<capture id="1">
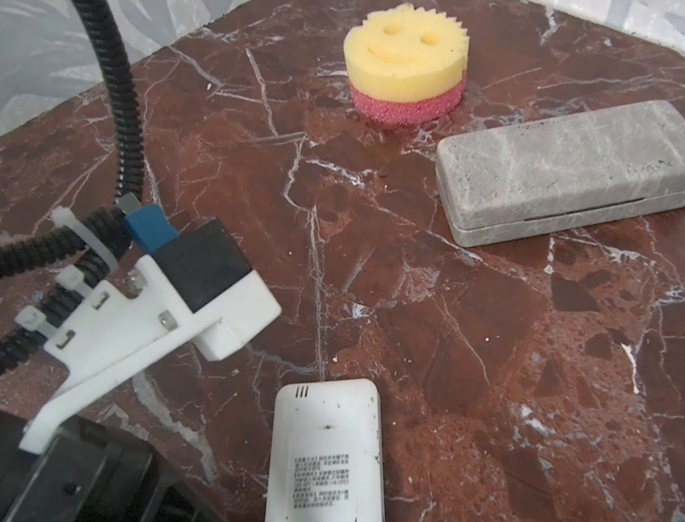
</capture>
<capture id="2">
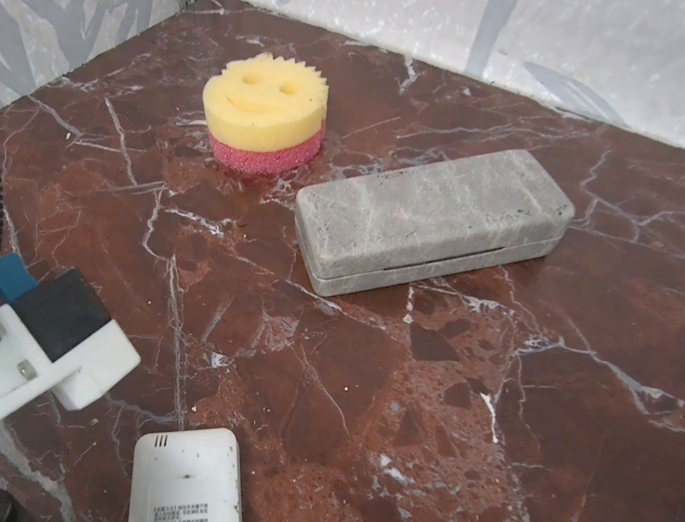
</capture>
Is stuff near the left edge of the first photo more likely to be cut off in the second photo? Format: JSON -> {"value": "yes"}
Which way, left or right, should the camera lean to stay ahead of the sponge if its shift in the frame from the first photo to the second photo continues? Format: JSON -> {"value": "left"}
